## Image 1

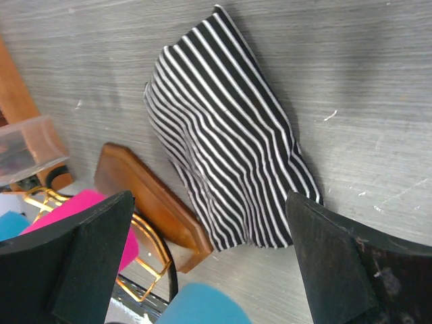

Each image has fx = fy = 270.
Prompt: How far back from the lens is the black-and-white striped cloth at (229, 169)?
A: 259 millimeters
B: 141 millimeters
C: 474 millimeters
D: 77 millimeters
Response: A: 259 millimeters

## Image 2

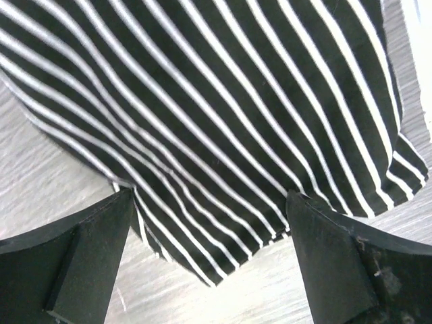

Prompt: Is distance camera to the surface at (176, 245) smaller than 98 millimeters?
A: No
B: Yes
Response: A: No

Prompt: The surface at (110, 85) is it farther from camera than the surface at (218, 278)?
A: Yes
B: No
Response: B: No

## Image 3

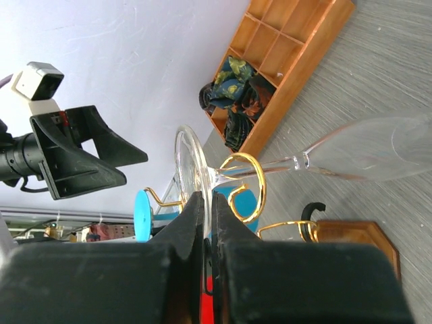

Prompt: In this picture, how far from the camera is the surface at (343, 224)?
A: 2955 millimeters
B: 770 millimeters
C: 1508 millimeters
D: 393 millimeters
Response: D: 393 millimeters

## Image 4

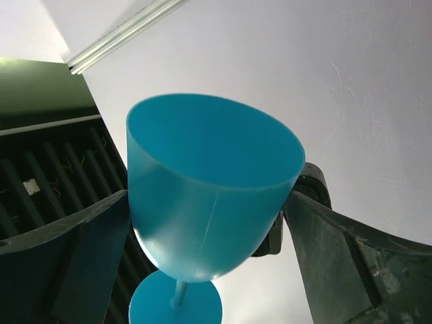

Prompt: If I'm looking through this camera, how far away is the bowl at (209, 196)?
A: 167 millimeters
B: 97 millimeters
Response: B: 97 millimeters

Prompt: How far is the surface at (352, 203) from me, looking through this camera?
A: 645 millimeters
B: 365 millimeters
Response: A: 645 millimeters

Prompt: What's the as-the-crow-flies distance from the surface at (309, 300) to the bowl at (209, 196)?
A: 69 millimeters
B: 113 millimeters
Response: A: 69 millimeters

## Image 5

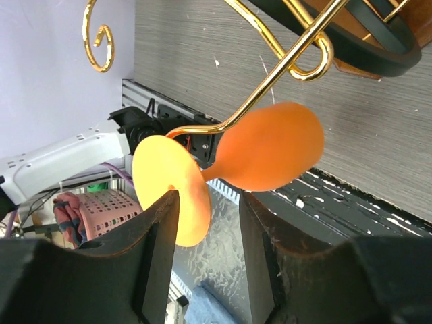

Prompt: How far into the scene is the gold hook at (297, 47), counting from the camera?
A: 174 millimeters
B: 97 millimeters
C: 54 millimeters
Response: B: 97 millimeters

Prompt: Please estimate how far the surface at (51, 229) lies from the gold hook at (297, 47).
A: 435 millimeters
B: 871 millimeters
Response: B: 871 millimeters

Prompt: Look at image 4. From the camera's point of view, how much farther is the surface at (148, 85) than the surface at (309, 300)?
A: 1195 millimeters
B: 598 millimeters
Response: B: 598 millimeters

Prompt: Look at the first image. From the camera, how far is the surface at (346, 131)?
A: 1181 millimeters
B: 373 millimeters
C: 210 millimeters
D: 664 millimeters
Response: C: 210 millimeters

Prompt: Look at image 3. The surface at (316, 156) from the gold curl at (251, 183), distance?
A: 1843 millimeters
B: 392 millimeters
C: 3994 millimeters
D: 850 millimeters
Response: B: 392 millimeters

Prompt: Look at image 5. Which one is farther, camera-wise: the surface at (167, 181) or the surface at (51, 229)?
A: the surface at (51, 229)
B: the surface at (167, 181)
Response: A: the surface at (51, 229)

